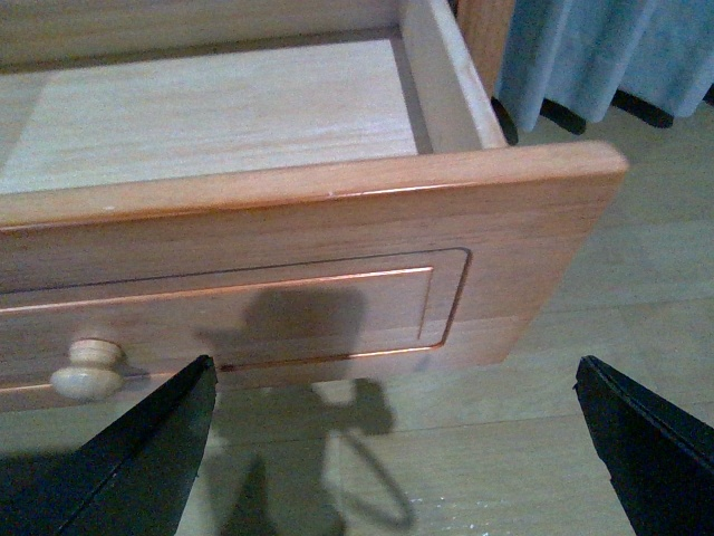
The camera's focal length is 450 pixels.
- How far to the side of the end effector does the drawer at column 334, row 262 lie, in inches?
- left by 0.6 inches
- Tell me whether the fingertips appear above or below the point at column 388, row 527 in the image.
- above
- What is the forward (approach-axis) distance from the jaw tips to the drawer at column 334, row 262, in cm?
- 4.4 centimeters
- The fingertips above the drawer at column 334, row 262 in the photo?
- no
